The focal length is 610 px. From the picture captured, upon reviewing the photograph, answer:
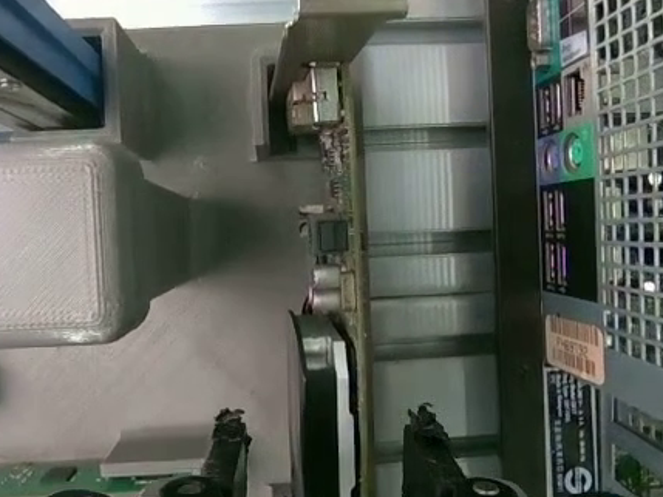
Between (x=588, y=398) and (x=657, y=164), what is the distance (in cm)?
10.2

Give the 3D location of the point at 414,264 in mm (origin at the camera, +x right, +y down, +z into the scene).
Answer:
(32, 6, 235)

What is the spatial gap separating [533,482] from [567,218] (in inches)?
3.85

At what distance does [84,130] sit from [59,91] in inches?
1.05

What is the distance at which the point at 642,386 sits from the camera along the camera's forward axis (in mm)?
163

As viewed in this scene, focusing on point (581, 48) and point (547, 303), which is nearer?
point (581, 48)

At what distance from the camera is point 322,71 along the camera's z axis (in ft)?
0.466

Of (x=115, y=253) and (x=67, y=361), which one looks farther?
(x=67, y=361)

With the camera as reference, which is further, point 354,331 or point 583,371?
point 583,371

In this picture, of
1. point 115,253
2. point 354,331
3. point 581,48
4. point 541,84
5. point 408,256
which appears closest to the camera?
point 115,253

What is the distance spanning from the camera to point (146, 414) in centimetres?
22.2

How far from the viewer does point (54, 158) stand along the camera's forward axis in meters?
0.080

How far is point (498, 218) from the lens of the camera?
0.218 meters

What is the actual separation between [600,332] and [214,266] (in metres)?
0.130

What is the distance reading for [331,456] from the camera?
149mm

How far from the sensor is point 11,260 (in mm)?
80

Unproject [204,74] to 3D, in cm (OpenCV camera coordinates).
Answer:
(-4.7, -6.4, 22.1)

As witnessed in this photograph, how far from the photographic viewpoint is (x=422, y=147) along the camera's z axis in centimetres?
23.3

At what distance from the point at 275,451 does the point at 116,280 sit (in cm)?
16.3

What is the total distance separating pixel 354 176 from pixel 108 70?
0.088m

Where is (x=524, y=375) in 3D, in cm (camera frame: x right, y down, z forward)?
(6.9, 4.6, 22.1)

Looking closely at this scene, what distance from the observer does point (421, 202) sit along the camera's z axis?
234 mm

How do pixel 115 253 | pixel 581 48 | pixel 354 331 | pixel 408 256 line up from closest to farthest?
pixel 115 253, pixel 354 331, pixel 581 48, pixel 408 256
